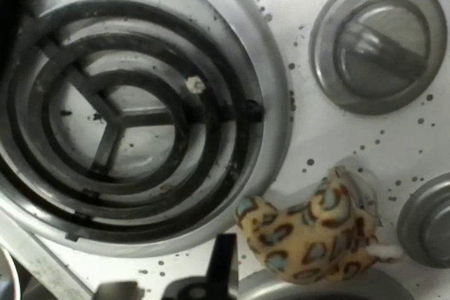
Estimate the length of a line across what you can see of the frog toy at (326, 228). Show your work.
True size ≈ 4.9 cm
Edge pixels: (254, 254), (369, 214)
Size in the image = √((369 − 254)² + (254 − 214)²) = 122 px
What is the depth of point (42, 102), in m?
0.159
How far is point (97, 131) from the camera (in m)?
0.169
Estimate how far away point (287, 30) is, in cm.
15.6
